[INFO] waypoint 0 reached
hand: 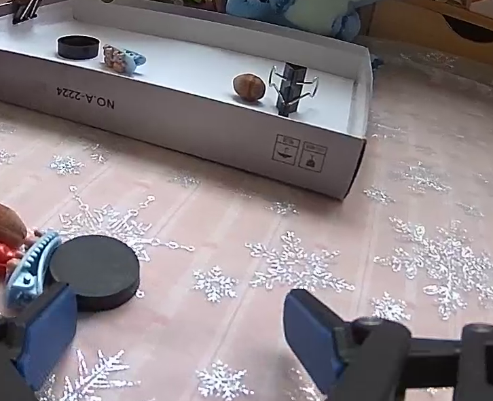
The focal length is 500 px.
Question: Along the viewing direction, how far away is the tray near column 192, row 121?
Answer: 10.2 inches

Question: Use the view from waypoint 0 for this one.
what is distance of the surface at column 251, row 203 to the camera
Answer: 9.7 inches

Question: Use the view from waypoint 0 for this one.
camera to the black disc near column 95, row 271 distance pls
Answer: 6.8 inches

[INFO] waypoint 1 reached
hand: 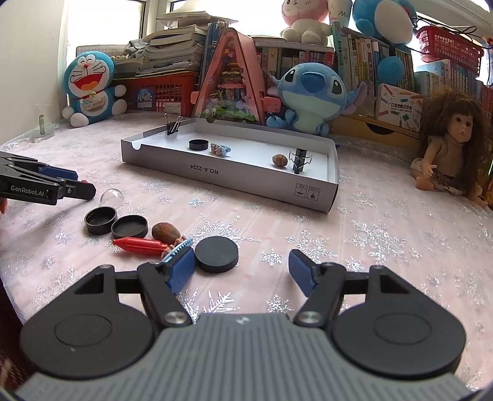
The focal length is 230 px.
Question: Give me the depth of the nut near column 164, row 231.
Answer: 6.8 inches

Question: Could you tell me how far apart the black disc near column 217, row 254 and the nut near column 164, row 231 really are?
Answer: 1.8 inches

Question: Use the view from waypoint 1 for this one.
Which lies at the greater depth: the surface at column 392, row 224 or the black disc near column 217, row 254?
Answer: the surface at column 392, row 224

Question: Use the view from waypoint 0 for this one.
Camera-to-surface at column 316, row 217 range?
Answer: 9.7 inches

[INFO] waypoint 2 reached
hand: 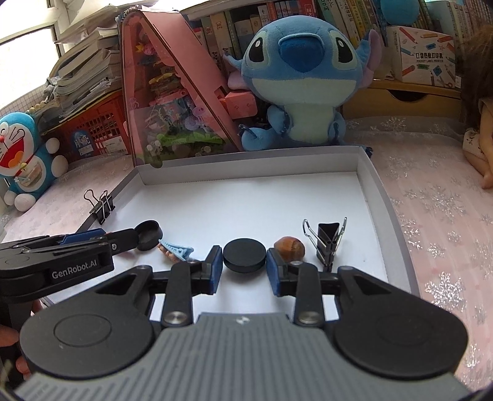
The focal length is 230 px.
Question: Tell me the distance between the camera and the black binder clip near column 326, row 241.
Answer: 5.9 inches

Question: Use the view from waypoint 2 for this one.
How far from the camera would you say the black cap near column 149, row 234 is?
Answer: 8.5 inches

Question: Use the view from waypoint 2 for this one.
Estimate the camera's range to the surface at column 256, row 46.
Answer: 8.8 inches

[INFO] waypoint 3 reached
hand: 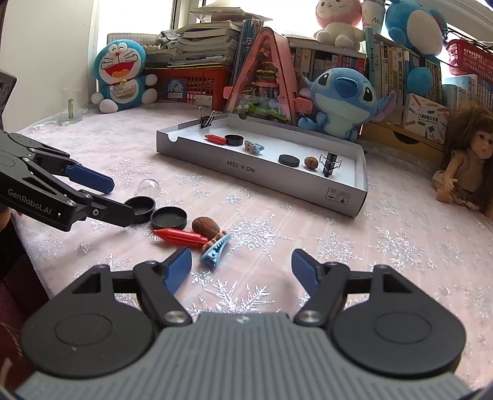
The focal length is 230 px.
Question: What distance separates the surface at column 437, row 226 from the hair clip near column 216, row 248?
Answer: 12.4 inches

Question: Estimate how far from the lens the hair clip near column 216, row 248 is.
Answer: 6.7 inches

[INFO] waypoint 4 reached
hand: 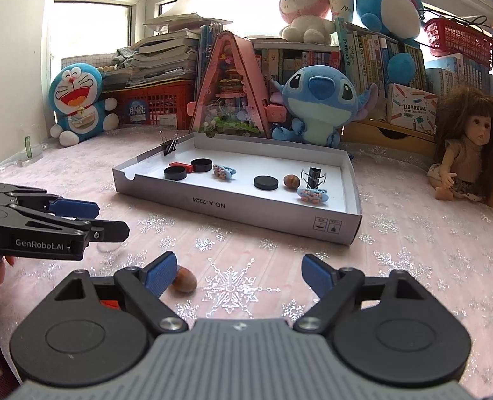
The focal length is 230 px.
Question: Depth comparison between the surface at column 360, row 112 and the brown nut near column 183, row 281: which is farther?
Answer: the surface at column 360, row 112

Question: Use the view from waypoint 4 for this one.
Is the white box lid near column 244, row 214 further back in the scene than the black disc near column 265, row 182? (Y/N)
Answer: N

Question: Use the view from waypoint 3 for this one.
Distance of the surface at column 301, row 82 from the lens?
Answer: 20.8 inches

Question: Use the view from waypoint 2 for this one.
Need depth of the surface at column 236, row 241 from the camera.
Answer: 6.4 inches

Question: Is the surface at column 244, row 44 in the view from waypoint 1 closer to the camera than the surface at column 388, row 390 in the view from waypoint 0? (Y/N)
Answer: N

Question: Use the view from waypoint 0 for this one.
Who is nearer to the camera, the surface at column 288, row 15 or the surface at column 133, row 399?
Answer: the surface at column 133, row 399

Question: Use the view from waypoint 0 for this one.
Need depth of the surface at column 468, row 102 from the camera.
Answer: 18.6 inches

